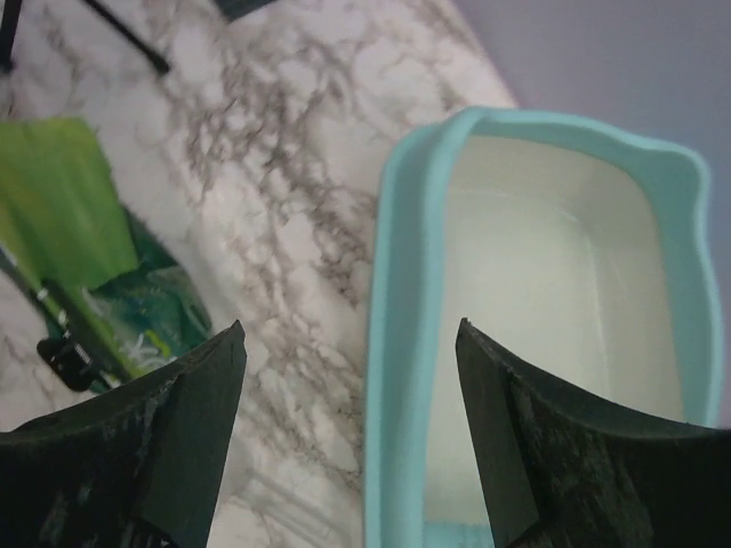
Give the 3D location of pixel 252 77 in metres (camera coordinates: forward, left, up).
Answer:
(0.531, 0.138, 0.238)

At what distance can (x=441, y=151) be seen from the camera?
36.1 centimetres

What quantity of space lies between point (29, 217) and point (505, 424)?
315 mm

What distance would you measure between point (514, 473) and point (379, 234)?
1.084 feet

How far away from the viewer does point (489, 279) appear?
1.736ft

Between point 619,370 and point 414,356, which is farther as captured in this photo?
point 619,370

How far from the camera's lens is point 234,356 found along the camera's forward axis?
0.139 m

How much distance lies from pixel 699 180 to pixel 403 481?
14.63 inches

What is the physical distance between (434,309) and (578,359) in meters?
0.282

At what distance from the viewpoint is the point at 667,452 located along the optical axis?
0.150 feet

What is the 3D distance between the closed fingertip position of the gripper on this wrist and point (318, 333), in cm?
33.3

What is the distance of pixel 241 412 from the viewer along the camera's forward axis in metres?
0.443

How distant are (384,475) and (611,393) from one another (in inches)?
12.33

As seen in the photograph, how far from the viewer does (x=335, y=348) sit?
0.477 metres

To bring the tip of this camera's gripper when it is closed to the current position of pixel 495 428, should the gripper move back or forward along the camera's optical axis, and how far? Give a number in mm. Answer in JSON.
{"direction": "back", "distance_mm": 41}

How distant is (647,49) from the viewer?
1.417 ft

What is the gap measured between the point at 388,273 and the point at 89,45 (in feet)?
1.415

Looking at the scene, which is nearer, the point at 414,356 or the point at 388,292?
the point at 414,356

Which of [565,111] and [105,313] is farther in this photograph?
[565,111]

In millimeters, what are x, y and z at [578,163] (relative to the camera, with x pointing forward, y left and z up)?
(500, -236, 127)

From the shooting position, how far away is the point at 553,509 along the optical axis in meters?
0.075

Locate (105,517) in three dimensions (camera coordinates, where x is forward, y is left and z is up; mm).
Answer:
(71, 42, -39)

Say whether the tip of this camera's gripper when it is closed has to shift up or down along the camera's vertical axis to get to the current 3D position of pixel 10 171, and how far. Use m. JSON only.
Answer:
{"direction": "up", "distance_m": 0.088}

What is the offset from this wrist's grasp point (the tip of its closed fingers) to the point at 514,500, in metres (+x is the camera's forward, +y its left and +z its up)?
(-0.055, -0.037, -0.028)

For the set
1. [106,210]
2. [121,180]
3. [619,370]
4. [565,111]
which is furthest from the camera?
[565,111]

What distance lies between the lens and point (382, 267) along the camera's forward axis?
0.407 metres

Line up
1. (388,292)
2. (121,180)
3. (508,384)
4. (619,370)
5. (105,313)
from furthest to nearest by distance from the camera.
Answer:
(619,370)
(121,180)
(388,292)
(105,313)
(508,384)
